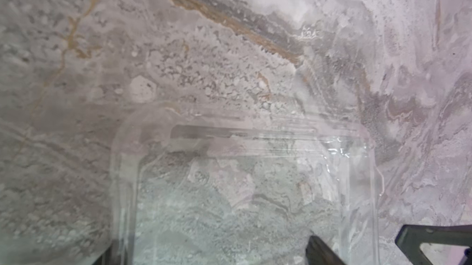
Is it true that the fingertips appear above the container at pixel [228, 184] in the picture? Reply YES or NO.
NO
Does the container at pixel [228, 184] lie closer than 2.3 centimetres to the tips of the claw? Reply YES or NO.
NO
